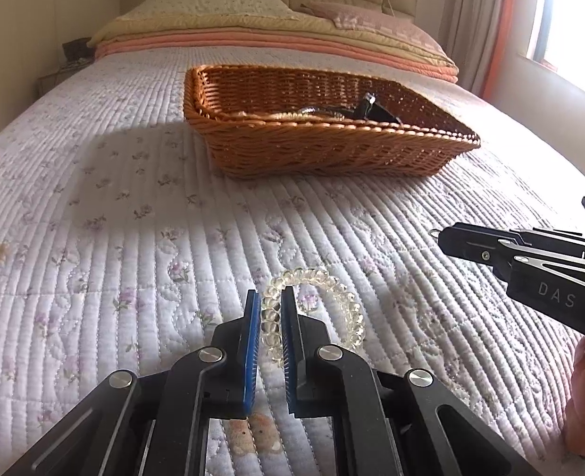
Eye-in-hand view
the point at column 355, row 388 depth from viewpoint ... 2.6 inches
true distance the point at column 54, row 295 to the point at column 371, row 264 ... 7.7 inches
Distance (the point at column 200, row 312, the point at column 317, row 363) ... 3.2 inches
